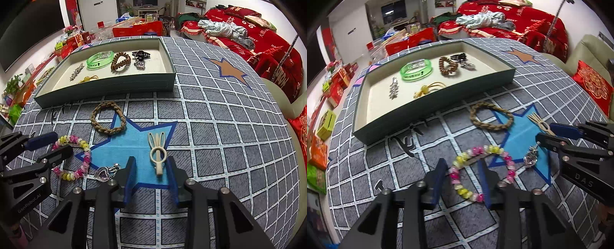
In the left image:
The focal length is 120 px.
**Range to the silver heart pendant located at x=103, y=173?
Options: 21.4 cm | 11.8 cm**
11.8 cm

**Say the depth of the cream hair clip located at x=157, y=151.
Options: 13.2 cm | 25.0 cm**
13.2 cm

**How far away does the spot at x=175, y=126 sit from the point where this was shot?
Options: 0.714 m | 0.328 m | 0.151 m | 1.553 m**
0.151 m

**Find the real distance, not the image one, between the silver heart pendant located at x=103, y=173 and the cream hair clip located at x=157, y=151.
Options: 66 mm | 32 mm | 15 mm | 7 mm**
66 mm

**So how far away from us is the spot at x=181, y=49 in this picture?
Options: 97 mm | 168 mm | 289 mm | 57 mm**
289 mm

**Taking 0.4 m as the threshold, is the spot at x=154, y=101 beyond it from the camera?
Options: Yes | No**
No

